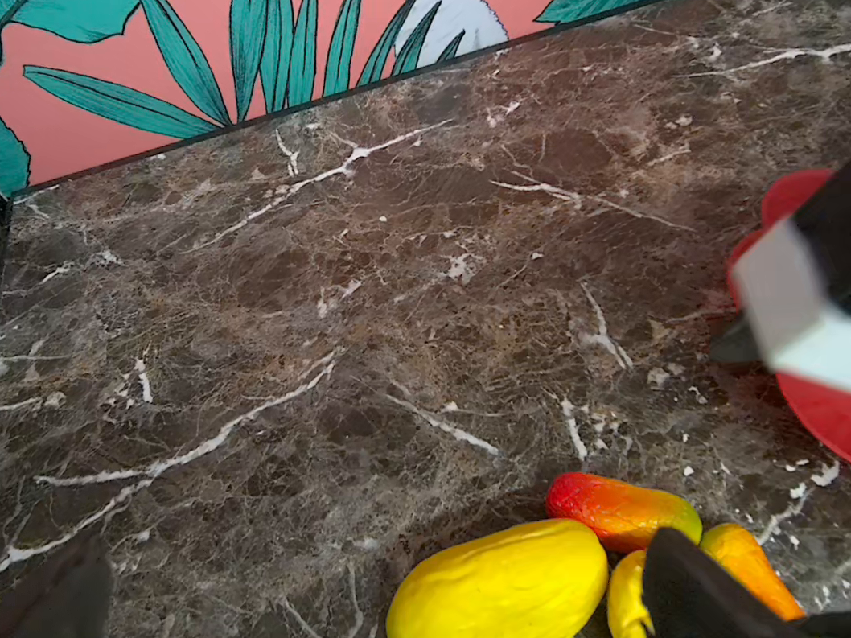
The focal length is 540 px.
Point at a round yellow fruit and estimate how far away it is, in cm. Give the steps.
Position in the image: (493, 601)
Edge pixels: (387, 637), (607, 567)
Size in the image = sqrt((607 - 387)^2 + (637 - 567)^2) = 231 px
Real size ≈ 12.1 cm
Depth = focal length * real size / size in the image = 540 * 12.1 / 231 = 28.3 cm
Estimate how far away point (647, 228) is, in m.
0.452
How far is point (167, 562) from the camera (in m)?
0.351
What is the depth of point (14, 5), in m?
0.477
